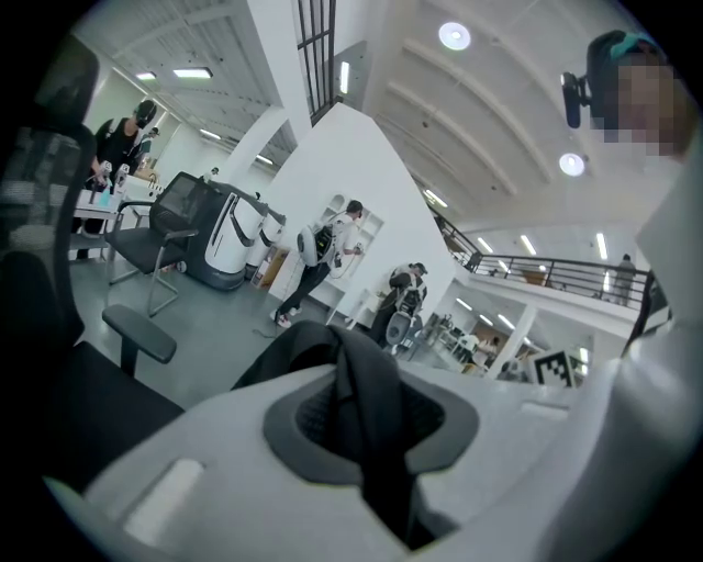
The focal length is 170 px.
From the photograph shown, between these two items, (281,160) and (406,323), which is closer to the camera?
(406,323)

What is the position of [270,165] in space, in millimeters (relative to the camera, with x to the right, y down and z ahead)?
(-2594, -3417, 4008)

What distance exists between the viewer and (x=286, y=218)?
243.4 cm

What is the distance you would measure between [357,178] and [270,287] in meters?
2.27

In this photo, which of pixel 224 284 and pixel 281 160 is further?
pixel 281 160

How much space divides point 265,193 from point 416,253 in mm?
2912

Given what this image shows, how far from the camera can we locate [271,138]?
112.53 inches

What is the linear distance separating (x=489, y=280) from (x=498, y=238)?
278.9 cm

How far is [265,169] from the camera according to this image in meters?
4.11

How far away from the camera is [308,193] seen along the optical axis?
8.324 ft

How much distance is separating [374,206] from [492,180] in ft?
15.92

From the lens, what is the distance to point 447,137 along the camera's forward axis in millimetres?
3741

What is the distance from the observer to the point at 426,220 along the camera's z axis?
287.4 cm

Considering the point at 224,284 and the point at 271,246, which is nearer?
the point at 224,284

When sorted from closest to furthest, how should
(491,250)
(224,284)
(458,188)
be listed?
(224,284), (458,188), (491,250)

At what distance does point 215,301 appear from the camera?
1.34 metres

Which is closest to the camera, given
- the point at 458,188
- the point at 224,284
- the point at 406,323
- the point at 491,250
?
the point at 224,284

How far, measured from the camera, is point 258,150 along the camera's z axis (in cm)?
171.0

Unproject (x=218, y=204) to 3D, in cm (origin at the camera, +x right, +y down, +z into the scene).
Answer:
(-138.3, -74.5, 126.6)

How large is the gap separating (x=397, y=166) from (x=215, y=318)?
135.91 inches

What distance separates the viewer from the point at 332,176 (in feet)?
8.33

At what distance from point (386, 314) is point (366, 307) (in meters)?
0.51

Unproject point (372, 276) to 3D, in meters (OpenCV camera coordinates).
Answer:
(0.259, -0.070, 2.907)
